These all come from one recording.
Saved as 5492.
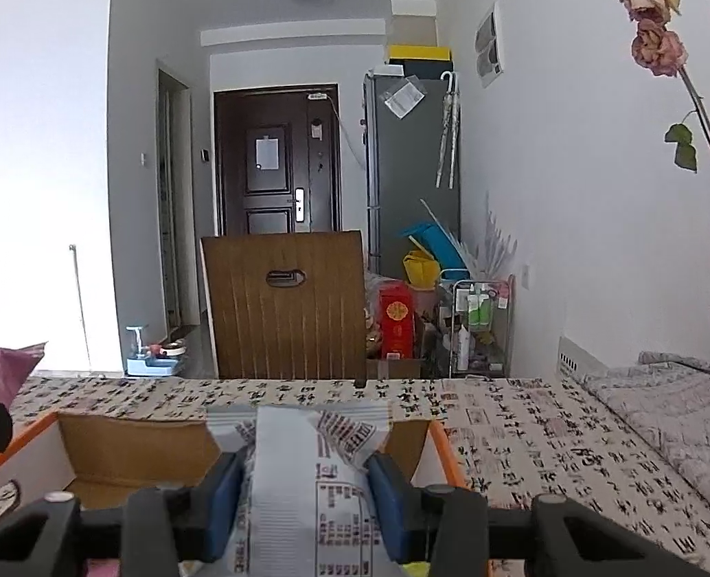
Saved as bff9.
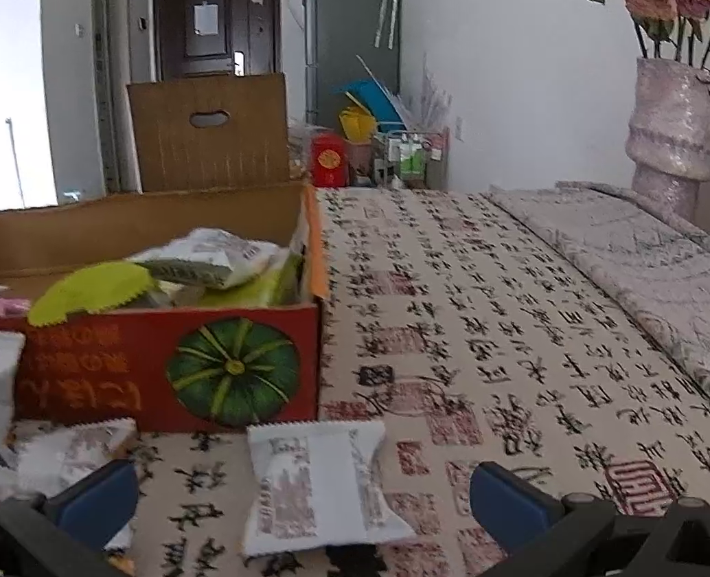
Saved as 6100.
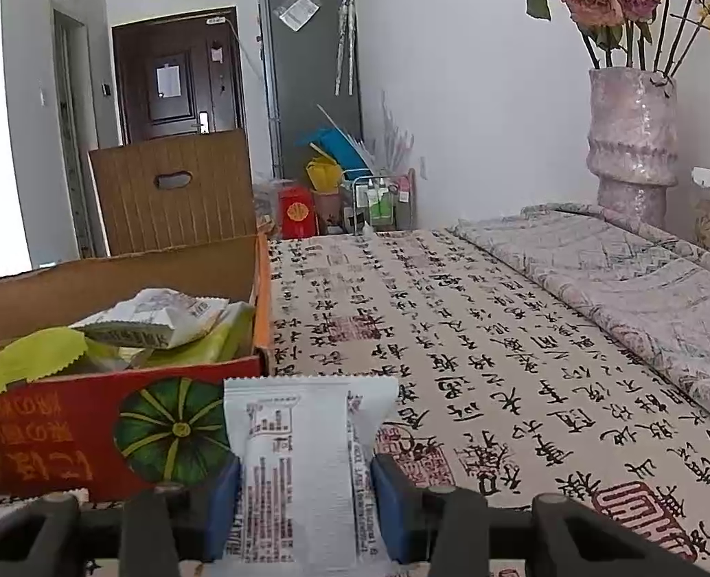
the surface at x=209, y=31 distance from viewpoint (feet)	14
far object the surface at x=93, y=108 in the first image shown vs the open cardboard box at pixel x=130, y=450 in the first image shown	surface at x=93, y=108 in the first image shown
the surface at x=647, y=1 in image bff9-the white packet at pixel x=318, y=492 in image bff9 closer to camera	white packet at pixel x=318, y=492 in image bff9
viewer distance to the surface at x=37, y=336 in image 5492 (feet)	9
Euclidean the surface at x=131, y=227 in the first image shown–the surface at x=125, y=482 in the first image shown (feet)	9
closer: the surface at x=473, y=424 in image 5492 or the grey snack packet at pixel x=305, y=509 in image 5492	grey snack packet at pixel x=305, y=509 in image 5492
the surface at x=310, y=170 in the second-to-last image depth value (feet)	6
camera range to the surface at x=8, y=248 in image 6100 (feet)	8
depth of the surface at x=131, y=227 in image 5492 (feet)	10
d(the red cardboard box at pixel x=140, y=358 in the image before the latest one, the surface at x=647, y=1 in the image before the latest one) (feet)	2
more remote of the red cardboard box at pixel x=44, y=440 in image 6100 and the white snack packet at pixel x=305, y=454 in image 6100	red cardboard box
